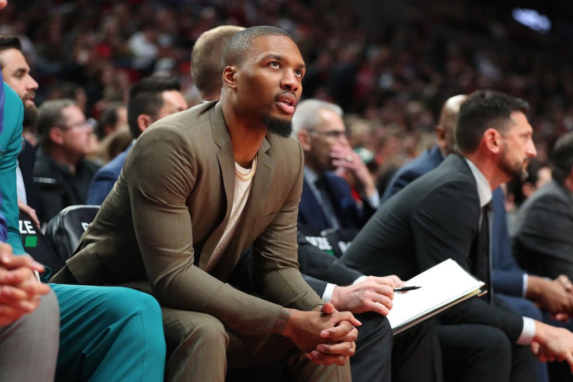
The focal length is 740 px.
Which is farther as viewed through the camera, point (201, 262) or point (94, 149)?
point (94, 149)

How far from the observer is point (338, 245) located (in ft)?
11.8

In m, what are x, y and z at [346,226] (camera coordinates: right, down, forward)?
(0.35, 0.21, 4.34)

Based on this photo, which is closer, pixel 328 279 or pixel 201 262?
pixel 201 262

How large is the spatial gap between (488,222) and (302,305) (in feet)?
4.01

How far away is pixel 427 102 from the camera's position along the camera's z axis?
1219 cm

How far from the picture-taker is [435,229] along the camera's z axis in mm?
2980

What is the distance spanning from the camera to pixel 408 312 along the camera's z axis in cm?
245

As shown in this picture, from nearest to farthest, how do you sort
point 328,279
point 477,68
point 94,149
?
point 328,279 < point 94,149 < point 477,68

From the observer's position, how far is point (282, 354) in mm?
2217

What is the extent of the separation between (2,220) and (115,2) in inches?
372

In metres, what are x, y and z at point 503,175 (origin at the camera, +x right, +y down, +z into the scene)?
(0.96, -0.07, 3.30)

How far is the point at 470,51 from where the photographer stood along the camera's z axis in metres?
15.4

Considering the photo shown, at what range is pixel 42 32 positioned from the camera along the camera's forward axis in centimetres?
930

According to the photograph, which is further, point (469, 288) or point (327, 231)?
point (327, 231)

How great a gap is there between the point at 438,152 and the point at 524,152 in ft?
2.80

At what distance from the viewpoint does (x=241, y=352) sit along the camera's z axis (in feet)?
7.16

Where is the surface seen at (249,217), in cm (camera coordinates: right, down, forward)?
(-11, 8, 222)

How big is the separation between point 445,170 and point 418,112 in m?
8.02

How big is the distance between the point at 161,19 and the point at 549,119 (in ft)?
22.3

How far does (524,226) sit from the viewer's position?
13.3ft

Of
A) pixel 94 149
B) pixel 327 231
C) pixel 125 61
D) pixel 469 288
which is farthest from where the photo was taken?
pixel 125 61

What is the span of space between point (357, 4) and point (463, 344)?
532 inches
